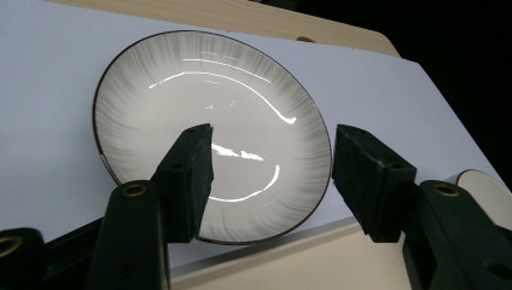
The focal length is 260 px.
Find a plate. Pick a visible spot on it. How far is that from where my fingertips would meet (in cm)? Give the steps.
Where the fingertips would meet: pixel (278, 162), depth ~ 11.4 cm
Plate: pixel (188, 79), depth ~ 22.9 cm
Forward = object depth - fingertip depth = 22.9 - 11.4 = 11.5 cm
Right of the fingertips ~ -6.8 cm
Down from the fingertips ~ -6.5 cm
Distance = sqrt(forward**2 + right**2 + down**2) = sqrt(11.5**2 + (-6.8)**2 + (-6.5)**2) = 14.9 cm
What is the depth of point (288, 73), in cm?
25.3
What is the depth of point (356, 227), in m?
0.227
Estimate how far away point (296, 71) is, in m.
0.310
